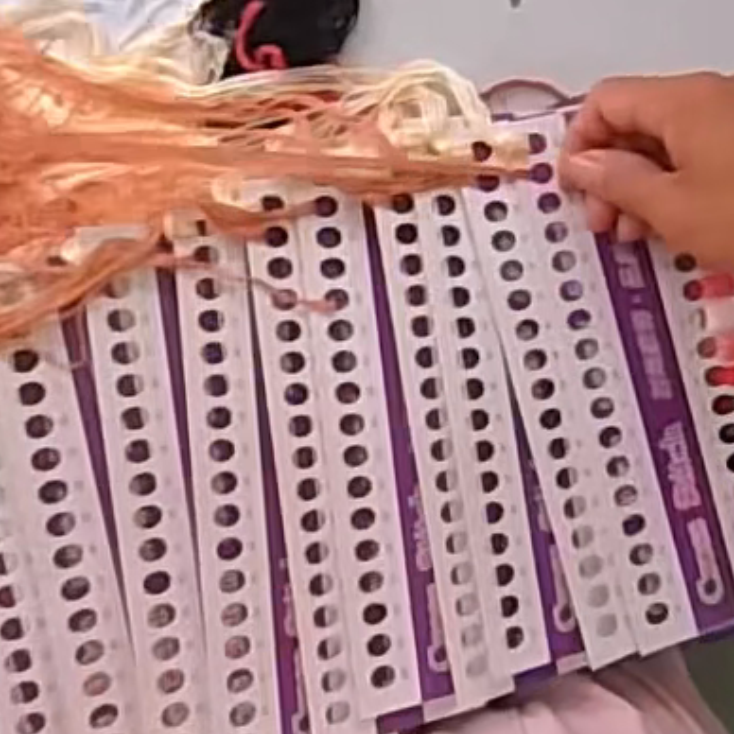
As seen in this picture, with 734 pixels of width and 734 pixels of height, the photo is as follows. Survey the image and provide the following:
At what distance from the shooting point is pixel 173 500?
46.1 cm

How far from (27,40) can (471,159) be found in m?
0.212

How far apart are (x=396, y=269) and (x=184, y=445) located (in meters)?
0.116

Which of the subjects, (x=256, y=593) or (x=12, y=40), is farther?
(x=12, y=40)

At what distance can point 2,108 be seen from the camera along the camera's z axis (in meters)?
0.510

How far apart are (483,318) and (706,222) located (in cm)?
10.4

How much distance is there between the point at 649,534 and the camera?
0.495m

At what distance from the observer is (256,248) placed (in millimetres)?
469

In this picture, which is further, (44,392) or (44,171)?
(44,171)

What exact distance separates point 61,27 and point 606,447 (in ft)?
1.024

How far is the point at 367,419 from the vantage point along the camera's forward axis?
1.572 feet

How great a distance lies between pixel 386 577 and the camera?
478mm

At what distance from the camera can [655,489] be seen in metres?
0.496

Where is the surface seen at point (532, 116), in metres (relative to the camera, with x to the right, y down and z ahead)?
(0.075, -0.113, 0.500)

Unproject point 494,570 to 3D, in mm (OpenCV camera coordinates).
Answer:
(55, 88, 482)

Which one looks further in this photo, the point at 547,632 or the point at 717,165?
the point at 547,632

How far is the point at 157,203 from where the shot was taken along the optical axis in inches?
18.41

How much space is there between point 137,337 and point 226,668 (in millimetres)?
140

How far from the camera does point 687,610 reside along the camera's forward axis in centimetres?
49.4

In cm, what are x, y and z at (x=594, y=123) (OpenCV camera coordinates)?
(9.6, -10.3, 46.9)

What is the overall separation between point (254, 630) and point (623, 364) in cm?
19.8
